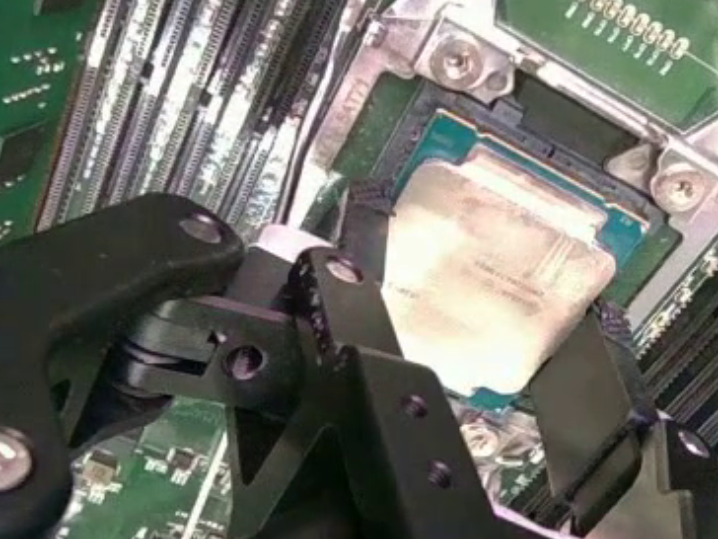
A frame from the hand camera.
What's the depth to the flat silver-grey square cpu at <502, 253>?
About 14.0 cm.

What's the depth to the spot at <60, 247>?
About 8.9 cm.

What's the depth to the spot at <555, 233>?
About 13.8 cm.

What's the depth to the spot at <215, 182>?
About 14.8 cm.

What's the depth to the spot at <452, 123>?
About 13.4 cm.

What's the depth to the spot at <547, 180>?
About 13.7 cm.

